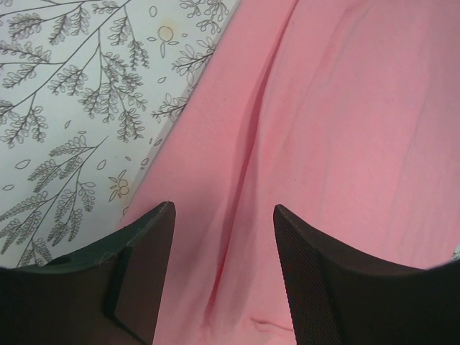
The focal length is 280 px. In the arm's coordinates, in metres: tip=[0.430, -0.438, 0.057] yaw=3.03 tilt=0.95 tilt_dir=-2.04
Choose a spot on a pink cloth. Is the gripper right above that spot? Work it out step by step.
Pink cloth: pixel (323, 129)
Going straight down, the gripper lands at: (200, 203)
Offset right in the picture: about 0.103 m
Offset up in the picture: about 0.053 m
Picture right, in the arm's axes = (cos(yaw), sin(yaw)) = (cos(3.03), sin(3.03)) = (-0.994, 0.111)
Picture up, in the arm's axes = (-sin(yaw), cos(yaw)) = (-0.111, -0.994)
Move = offset right * picture right + offset up * picture up = 0.103 * (-0.994, 0.111) + 0.053 * (-0.111, -0.994) = (-0.108, -0.041) m
Target = tip + move = (0.430, -0.438) + (-0.108, -0.041) = (0.322, -0.479) m
Length of the move = sqrt((-0.108)^2 + (-0.041)^2) = 0.116 m
Lined up (within 0.02 m)? 0.116 >= 0.02, so no
